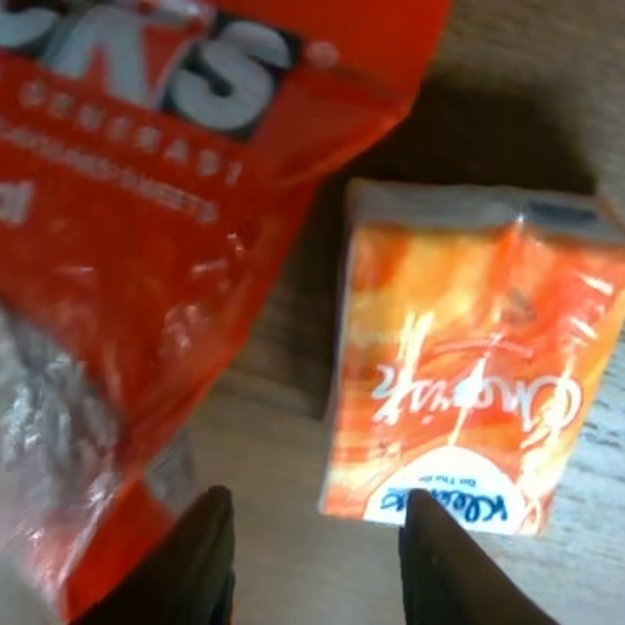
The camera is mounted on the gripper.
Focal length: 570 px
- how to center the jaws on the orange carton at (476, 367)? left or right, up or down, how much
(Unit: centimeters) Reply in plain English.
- You'd go 2.9 centimetres right and 2.1 centimetres up.
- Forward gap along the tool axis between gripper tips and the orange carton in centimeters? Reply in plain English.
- 1.5 centimetres.
